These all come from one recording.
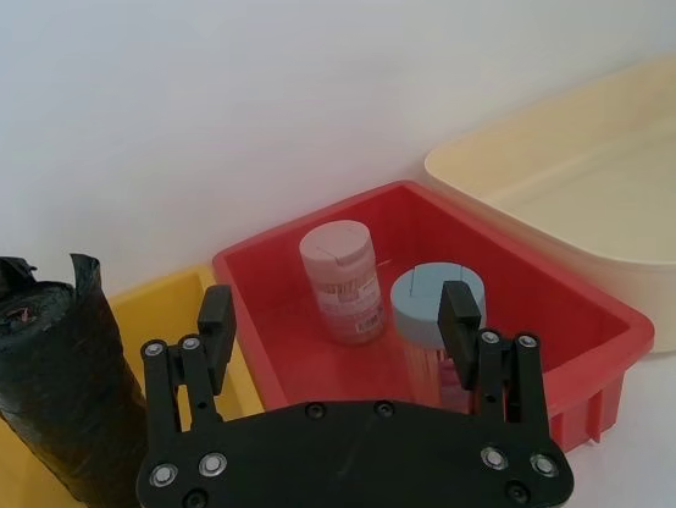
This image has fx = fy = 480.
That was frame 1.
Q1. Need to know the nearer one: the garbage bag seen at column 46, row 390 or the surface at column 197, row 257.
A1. The garbage bag seen at column 46, row 390

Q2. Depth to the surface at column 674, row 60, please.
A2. 51.8 cm

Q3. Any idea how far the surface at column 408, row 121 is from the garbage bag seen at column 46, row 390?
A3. 35.7 cm

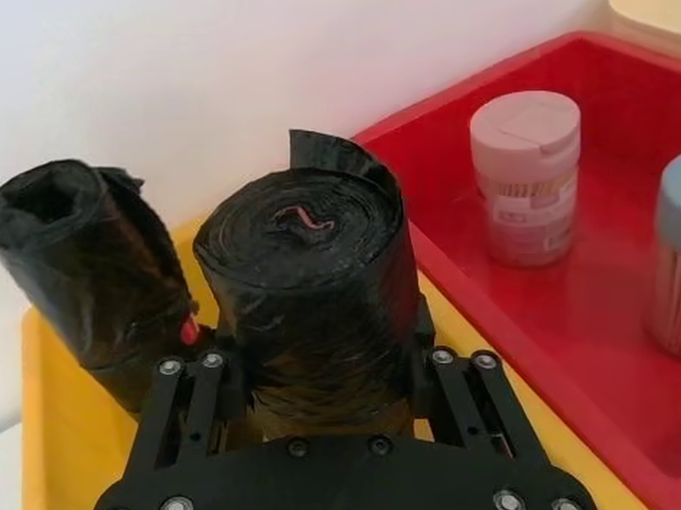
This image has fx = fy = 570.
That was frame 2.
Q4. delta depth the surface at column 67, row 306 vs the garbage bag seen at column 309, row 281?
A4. 4.0 cm

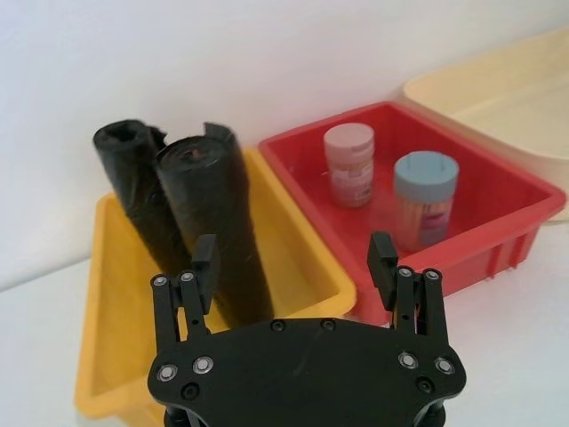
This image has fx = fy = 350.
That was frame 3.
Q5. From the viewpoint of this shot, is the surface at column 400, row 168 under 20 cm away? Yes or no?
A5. No

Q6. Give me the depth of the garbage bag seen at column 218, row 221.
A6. 20.6 cm

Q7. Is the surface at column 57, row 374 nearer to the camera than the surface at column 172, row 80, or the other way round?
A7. The surface at column 57, row 374

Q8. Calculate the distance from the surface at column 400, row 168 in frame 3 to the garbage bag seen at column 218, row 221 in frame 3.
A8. 16.8 cm

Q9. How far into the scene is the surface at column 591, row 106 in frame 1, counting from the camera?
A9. 49.7 cm

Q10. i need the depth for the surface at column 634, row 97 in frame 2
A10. 32.2 cm

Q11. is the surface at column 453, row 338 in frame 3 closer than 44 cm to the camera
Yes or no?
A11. Yes

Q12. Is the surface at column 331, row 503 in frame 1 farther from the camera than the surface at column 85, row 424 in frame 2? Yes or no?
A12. No

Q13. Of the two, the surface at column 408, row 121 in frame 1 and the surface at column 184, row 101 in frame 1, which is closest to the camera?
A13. The surface at column 184, row 101 in frame 1

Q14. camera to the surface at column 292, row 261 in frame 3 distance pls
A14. 34.2 cm

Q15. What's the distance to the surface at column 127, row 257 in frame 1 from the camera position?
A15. 35.6 cm

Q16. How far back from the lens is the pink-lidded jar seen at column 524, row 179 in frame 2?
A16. 26.8 cm

